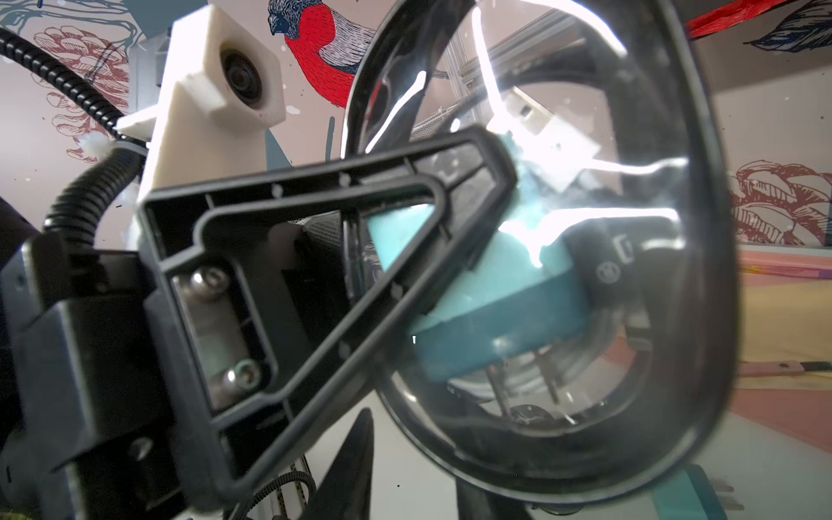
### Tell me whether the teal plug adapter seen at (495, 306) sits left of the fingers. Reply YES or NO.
NO

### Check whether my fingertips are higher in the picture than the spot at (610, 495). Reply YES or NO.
YES.

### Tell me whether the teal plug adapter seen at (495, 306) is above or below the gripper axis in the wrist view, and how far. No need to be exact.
Move 5 cm up.

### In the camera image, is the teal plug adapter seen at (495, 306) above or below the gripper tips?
The teal plug adapter seen at (495, 306) appears above the gripper tips in the camera image.

